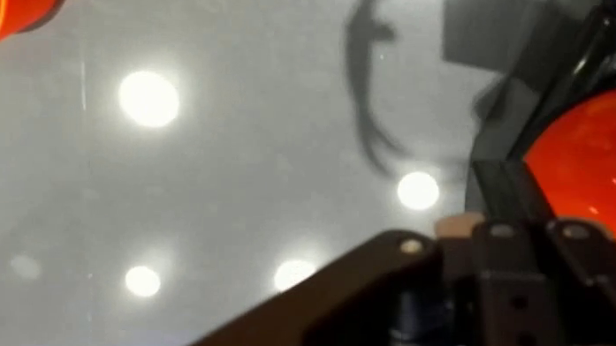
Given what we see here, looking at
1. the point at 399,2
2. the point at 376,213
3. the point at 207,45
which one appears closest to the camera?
the point at 399,2

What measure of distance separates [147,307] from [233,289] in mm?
67

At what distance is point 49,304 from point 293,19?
0.920ft

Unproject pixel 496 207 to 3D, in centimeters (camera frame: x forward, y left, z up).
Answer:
(13.7, -4.1, -0.8)

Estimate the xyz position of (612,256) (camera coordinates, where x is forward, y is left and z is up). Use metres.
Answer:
(0.115, -0.056, -0.016)

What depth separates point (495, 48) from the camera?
284mm

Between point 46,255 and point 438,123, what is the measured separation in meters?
0.272

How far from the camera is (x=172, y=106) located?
1.150ft

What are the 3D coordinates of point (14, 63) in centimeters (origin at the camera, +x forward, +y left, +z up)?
(36.4, 15.4, 5.9)

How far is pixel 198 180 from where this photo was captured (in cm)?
37.3

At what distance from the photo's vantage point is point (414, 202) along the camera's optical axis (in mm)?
341

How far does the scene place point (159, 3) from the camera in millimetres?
320

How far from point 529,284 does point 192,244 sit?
0.318 metres

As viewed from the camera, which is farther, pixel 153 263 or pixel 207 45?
pixel 153 263

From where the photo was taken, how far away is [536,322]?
0.298 feet

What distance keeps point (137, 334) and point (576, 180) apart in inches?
13.83

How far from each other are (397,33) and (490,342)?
0.226 m

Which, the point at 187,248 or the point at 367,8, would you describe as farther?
the point at 187,248

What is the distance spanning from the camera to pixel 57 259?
439 millimetres

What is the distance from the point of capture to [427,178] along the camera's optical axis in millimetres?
331

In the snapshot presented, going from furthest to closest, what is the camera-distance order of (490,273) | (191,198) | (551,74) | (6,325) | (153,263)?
(6,325)
(153,263)
(191,198)
(551,74)
(490,273)

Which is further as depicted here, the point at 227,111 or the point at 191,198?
the point at 191,198

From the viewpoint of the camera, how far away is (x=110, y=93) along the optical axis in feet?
1.173
